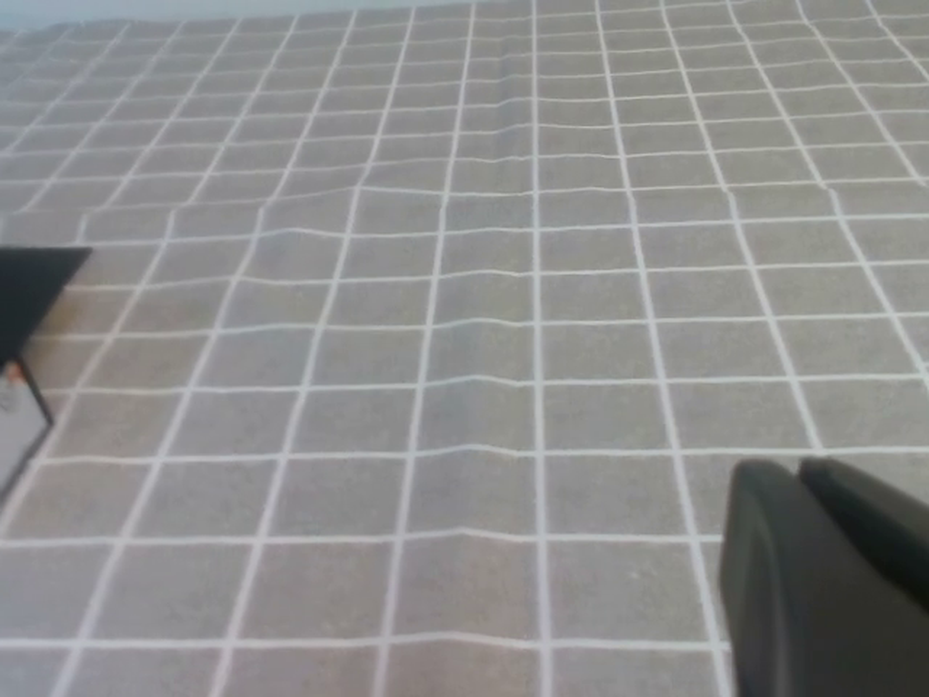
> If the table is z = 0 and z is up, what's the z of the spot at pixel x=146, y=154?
0.0 centimetres
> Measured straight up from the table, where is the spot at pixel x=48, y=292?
3.5 centimetres
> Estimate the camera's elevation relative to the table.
23.4 centimetres
